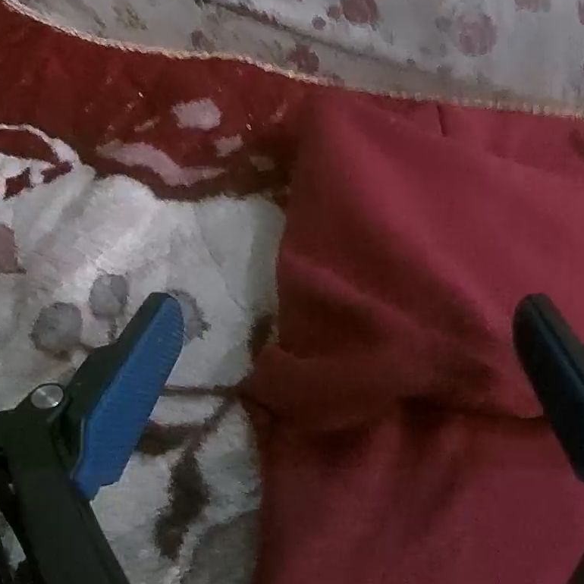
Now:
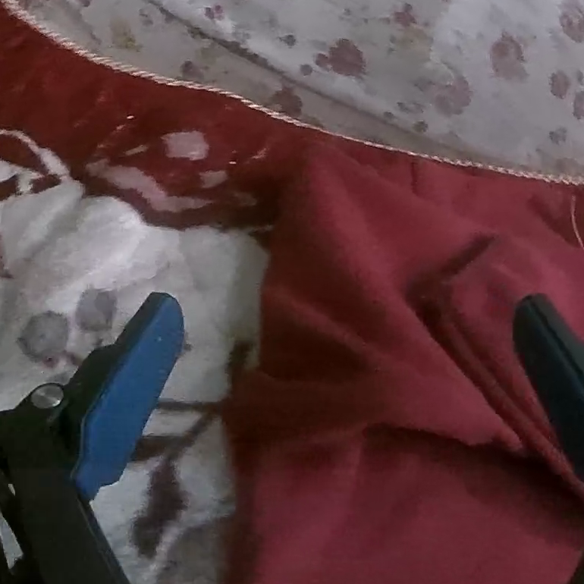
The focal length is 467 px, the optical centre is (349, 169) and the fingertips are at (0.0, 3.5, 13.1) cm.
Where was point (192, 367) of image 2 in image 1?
[211, 347]
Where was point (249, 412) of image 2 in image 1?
[270, 394]
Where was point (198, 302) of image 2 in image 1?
[215, 277]
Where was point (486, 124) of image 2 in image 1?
[515, 60]
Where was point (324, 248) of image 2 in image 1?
[345, 210]
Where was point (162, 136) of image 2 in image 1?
[172, 109]
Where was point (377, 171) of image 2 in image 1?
[402, 120]
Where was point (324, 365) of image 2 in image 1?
[346, 339]
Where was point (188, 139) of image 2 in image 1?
[199, 108]
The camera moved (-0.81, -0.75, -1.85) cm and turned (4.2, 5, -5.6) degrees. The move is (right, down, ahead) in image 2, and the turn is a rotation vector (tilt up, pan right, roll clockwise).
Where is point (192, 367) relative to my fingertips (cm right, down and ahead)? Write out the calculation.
Same point in image 1: (211, 347)
Lens distortion: too large to triangulate
Depth ≈ 16.0 cm
Right of the camera ≈ -6.0 cm
Down from the camera ≈ 7.6 cm
Offset = (right, down, depth) - fingertips = (-6.0, 7.6, 16.0) - (0.0, 3.5, 13.1) = (-6.0, 4.1, 2.9) cm
Between the fingers? no
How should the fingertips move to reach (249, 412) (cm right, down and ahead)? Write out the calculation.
Same point in image 1: (270, 394)
Lens distortion: significant, but it mostly cancels in the depth
Without the rotation = (270, 394) rotated by (-4.2, -5, 5.6) degrees = (199, 432)
Shift in x = 199 - 249 = -50 px
Pixels from centre = 199 - 349 = -150 px
Depth = (focal length · move right - pixels from centre · move ahead) / shift = (467 · (-0.81) - (-150) · (-1.85)) / (-50) = (-378.27 - 277.5) / (-50) = -655.77 / (-50) = 13.1 cm
Right of the camera ≈ -3.2 cm
Down from the camera ≈ 7.7 cm
Offset = (right, down, depth) - fingertips = (-3.2, 7.7, 13.1) - (0.0, 3.5, 13.1) = (-3.2, 4.2, 0.0) cm
Between the fingers? no
